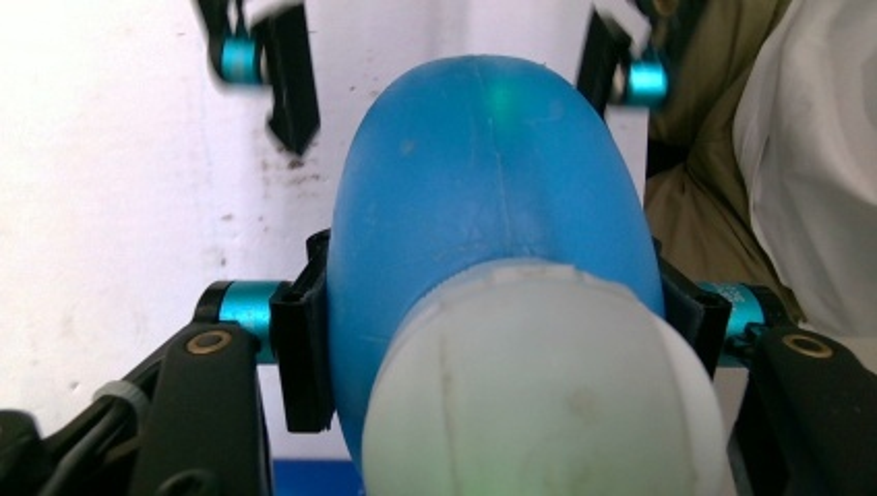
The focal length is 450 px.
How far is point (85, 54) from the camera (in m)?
0.299
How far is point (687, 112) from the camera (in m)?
0.436
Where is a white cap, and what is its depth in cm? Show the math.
Pixel: (542, 397)
Edge pixels: (379, 378), (706, 378)
Size in the image = 706 - 379 = 327 px
Actual size ≈ 4.7 cm
Distance from the camera = focal length · actual size / size in the image = 450 · 4.7 / 327 = 6.5 cm
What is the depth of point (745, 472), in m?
0.081
